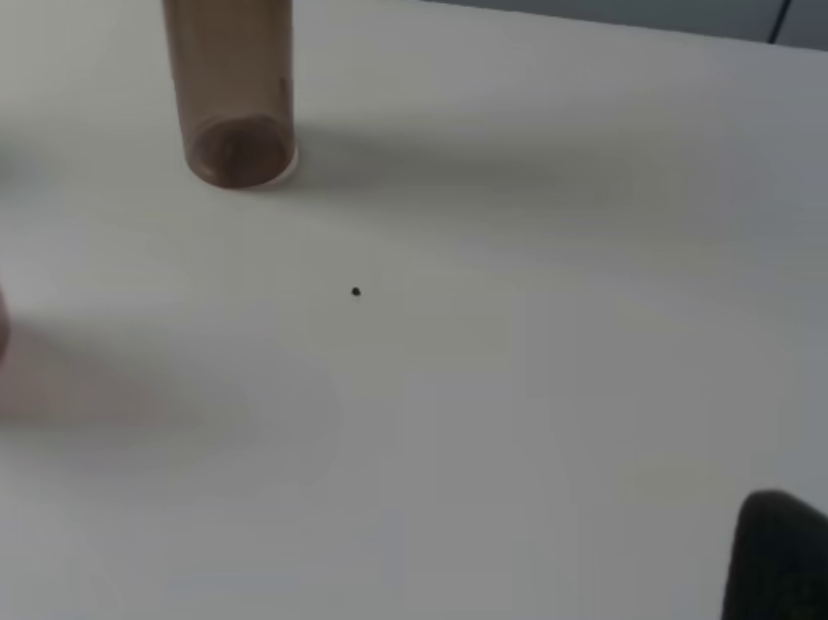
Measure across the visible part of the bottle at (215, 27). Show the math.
True size ≈ 6.2 cm
Opposite edges: (165, 28), (291, 26)
Size in the image = √((291 − 165)² + (28 − 26)²) = 126 px
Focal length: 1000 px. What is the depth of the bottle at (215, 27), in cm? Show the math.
Distance = focal length × true size / size in the image = 1000 × 6.2 / 126 = 49.2 cm
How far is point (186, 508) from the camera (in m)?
0.408
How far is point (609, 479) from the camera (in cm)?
41.0
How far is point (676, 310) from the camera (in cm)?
47.2
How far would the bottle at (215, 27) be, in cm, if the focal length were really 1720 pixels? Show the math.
Distance = focal length × true size / size in the image = 1720 × 6.2 / 126 = 84.6 cm
